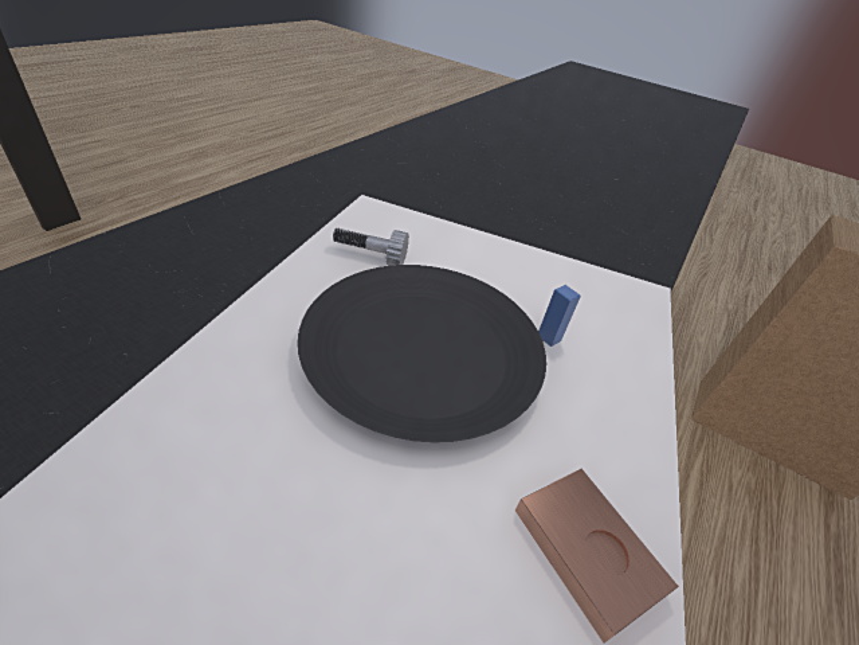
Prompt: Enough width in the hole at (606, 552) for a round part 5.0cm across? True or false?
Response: False

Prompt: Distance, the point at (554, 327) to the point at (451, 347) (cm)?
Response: 9.7cm

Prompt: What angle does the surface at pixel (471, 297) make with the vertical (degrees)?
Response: 63 deg

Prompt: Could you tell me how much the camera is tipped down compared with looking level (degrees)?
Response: 41 deg

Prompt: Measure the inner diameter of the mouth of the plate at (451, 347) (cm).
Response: 20.9cm

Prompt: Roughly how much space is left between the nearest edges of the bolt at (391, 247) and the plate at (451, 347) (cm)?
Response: 0.7cm

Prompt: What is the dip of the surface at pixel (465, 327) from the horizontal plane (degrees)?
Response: 0 deg

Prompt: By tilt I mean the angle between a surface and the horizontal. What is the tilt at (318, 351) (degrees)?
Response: 28 deg

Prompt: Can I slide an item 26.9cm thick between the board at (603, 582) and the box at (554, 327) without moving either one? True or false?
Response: False

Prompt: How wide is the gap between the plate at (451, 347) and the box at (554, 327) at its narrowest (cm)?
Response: 0.9cm

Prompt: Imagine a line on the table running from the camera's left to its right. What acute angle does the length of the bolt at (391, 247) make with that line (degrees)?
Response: 13 deg

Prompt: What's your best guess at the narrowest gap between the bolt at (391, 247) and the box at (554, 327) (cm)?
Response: 15.7cm

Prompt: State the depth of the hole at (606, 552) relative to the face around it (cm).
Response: 0.3cm

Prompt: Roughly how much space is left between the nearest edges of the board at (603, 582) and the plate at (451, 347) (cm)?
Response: 4.9cm

